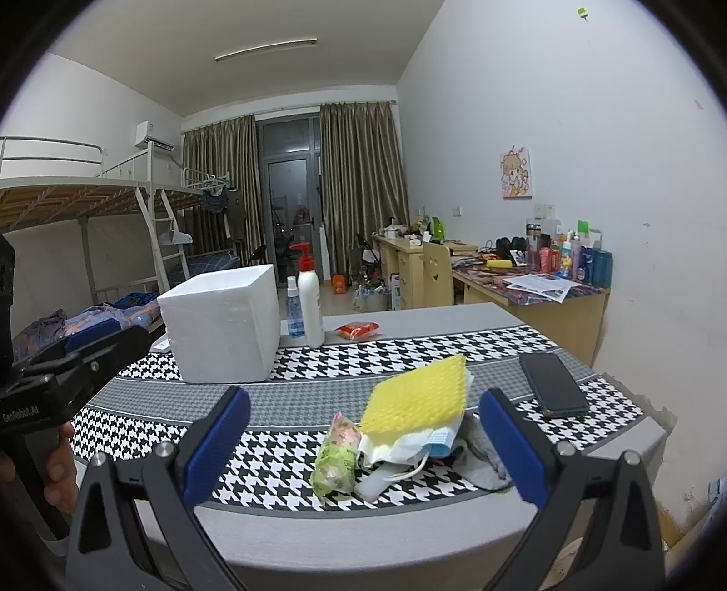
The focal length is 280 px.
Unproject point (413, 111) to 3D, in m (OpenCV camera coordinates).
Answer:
(0.623, -2.511, 2.831)

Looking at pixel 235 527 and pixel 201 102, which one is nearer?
pixel 235 527

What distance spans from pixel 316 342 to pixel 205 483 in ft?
1.544

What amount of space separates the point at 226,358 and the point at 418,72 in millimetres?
3551

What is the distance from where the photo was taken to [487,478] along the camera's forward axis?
0.215 meters

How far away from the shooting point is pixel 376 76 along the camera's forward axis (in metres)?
2.930

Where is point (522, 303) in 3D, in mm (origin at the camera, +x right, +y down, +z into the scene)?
(463, -19, 723)

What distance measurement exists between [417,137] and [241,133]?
250.5 centimetres

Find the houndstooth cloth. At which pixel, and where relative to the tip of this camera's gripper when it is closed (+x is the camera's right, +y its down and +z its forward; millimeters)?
[408,350], offset (81, 38, 374)

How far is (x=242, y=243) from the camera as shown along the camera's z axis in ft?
12.124

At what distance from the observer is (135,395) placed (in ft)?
1.189

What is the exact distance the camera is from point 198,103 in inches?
107.64

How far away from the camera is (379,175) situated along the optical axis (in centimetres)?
365.9

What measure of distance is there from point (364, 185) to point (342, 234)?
788mm

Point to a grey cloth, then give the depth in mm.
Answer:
(483, 459), 239 mm

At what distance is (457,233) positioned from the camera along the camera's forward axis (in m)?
2.328

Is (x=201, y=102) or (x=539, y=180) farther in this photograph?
(x=201, y=102)

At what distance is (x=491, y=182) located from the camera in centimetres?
162.4

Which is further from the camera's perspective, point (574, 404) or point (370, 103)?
point (370, 103)
